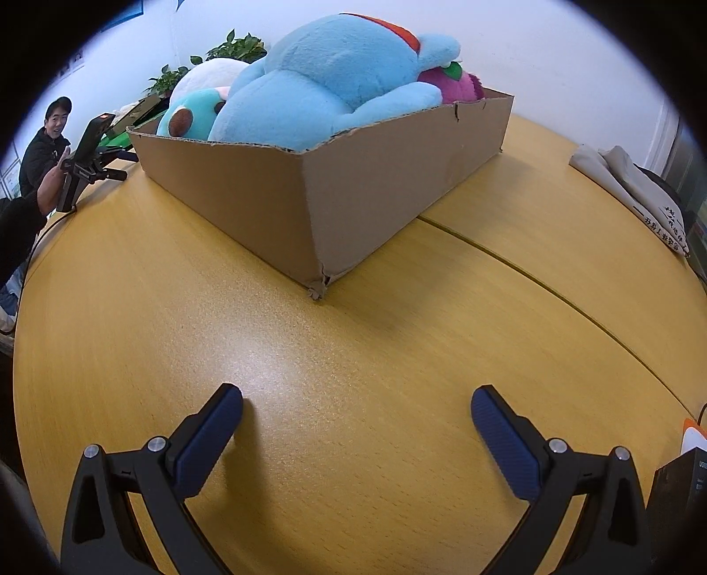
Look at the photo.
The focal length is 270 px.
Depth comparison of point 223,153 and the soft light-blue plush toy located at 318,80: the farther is the soft light-blue plush toy located at 318,80.
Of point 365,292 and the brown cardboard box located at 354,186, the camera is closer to the brown cardboard box located at 354,186.
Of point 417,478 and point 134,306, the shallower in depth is point 417,478.
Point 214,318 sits 0.136 m from the camera.
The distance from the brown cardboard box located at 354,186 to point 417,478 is 0.124 m.
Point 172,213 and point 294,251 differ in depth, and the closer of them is point 294,251.
